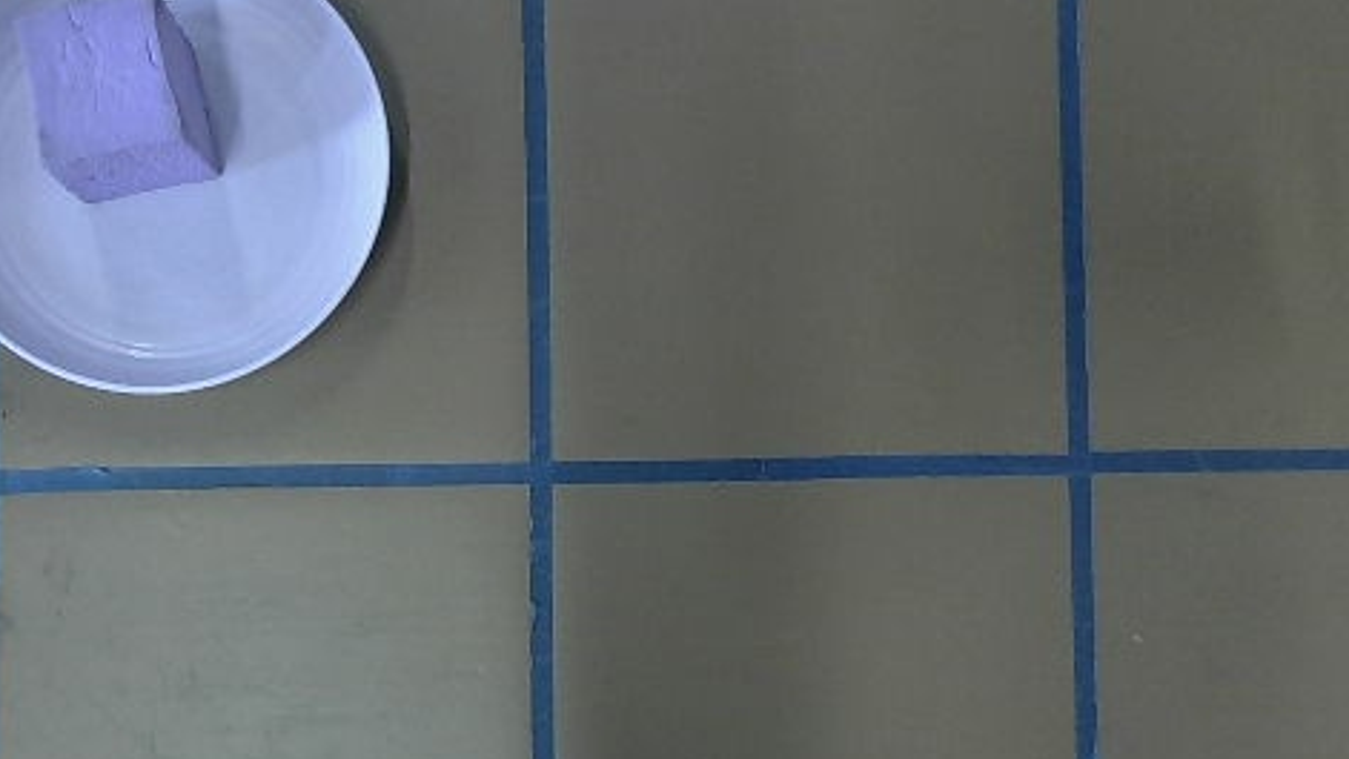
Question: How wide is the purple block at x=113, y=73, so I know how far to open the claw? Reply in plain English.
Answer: The width across the purple block at x=113, y=73 works out to 2.6in.

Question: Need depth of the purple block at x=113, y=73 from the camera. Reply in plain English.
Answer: From the lens, the purple block at x=113, y=73 is about 20.5in away.

